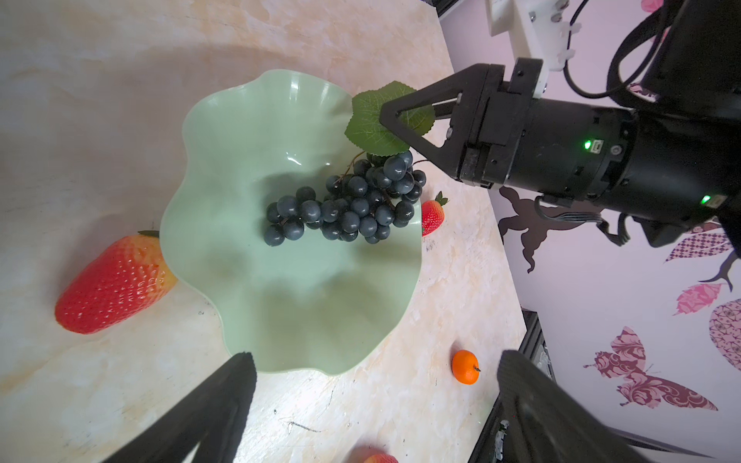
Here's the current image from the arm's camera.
**Exercise: find the lateral displacement from the fingertips to the orange-coloured fruit at pixel (467, 370). I need it in cm. Return JSON. Count left as positive.**
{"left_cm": -13.6}

**Exercise: find the lateral displacement from the fingertips to the green leaf at pixel (366, 132). I need it in cm. Return JSON. Count left as positive.**
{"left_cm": 0.4}

**Exercise: find the lateral displacement from the fingertips to the red strawberry at pixel (127, 278). I need it in cm. Return JSON. Positive means left.**
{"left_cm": 14.2}

**Exercise: find the lateral displacement from the fingertips to the mint-green fruit bowl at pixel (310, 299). I need it in cm. Return JSON. Count left as positive.**
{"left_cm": 6.0}

**Along the line the hand is pointing, how far ahead of the fingertips does the red strawberry at pixel (127, 278) lie in cm? Return JSON.**
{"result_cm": 6.0}

**Going 8.9 centimetres along the direction the fingers point: short of the orange-coloured fruit at pixel (467, 370) still? Return JSON.**
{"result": true}

**Up or down, in the image from the gripper's camera, to point the fingers at the green leaf at pixel (366, 132)? Return JSON.**
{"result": "up"}

